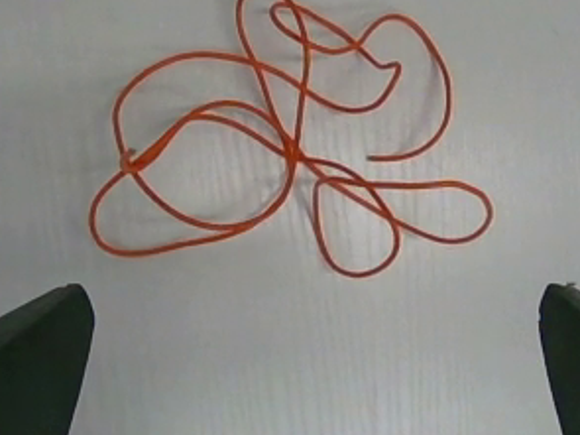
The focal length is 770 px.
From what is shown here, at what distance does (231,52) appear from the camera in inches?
10.43

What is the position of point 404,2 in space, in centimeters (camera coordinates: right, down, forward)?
(4.1, -7.7, 27.6)

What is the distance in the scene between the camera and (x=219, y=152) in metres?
0.265

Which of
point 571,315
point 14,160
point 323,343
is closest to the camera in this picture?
point 571,315

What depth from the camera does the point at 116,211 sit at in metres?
0.260

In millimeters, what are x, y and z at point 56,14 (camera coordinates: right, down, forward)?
(-76, -66, 254)

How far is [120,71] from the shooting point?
0.848ft

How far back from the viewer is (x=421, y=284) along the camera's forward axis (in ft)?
0.922

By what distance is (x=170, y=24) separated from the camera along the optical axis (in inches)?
10.27

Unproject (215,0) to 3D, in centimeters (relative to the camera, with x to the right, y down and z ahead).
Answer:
(-2.5, -7.4, 26.3)

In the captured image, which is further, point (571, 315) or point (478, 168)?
point (478, 168)

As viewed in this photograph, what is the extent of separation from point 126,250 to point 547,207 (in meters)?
0.156

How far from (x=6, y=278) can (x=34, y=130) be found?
4.9cm

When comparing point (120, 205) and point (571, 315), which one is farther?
point (120, 205)

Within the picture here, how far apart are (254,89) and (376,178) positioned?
5.3 centimetres

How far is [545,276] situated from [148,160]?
0.507 ft

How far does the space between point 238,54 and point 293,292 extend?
0.278 ft

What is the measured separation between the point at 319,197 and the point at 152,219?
58 millimetres

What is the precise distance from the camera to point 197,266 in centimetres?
26.6

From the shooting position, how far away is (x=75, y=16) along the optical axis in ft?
0.838

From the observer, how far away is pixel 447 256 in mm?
282

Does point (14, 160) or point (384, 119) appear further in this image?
point (384, 119)

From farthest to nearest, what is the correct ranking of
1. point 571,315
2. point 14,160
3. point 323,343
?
point 323,343, point 14,160, point 571,315
